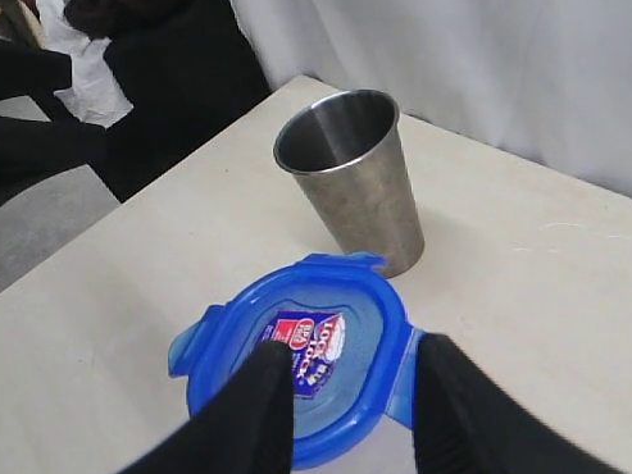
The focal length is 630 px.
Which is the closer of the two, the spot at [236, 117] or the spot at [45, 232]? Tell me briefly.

That would be the spot at [236, 117].

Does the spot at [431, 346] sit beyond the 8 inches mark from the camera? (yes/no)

No.

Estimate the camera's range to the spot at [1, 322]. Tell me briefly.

Around 25 inches.

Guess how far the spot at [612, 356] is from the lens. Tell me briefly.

Close to 15 inches.

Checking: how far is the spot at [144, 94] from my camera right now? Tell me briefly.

29 inches from the camera.

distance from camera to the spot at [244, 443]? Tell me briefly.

It's about 3 inches away.

